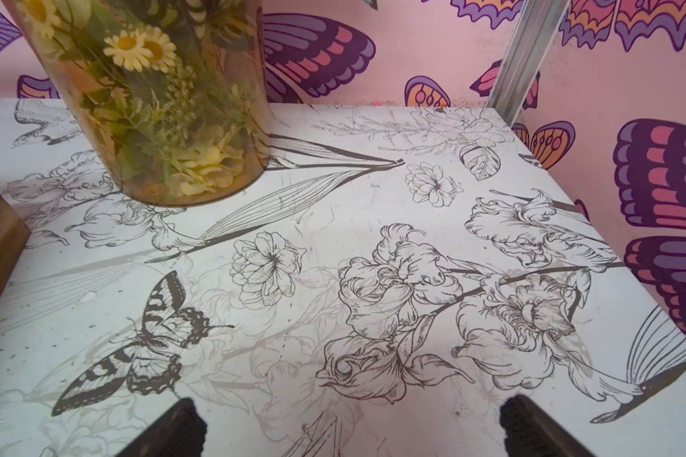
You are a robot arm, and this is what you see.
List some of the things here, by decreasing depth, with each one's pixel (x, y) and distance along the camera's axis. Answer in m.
- yellow artificial flower: [162, 58], 0.189 m
- yellow artificial flower: [127, 50], 0.182 m

